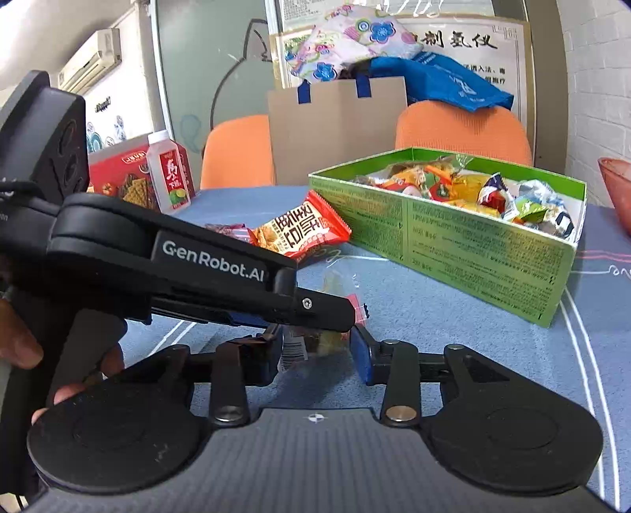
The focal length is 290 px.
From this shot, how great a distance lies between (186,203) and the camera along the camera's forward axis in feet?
1.713

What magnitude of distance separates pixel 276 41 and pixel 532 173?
103.1 cm

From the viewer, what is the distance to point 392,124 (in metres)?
0.740

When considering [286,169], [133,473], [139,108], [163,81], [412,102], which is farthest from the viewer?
[139,108]

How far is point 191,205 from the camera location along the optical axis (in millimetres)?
524

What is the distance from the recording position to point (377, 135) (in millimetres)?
763

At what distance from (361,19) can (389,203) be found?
0.851 metres

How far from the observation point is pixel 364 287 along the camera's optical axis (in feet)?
0.801

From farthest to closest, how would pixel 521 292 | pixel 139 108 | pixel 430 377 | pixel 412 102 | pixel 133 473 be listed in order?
pixel 139 108, pixel 412 102, pixel 521 292, pixel 430 377, pixel 133 473

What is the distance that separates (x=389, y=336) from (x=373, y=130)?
2.320ft

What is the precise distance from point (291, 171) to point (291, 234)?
25.12 inches

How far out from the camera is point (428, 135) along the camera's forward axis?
62.6 cm

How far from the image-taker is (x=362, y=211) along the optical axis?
0.276m

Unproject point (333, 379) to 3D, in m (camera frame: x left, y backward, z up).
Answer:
(-0.008, -0.166, -0.073)

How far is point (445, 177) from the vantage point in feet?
0.887

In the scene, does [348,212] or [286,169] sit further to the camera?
[286,169]

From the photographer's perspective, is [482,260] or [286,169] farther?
[286,169]

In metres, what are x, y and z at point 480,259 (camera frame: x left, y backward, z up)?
(-0.118, -0.192, -0.001)

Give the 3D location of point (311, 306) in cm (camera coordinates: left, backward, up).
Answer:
(0.3, -10.7, -1.8)

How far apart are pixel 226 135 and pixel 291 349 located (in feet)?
3.376

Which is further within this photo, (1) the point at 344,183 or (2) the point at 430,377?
(1) the point at 344,183

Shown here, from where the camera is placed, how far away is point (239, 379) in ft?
0.231

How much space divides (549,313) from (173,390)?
0.723 ft
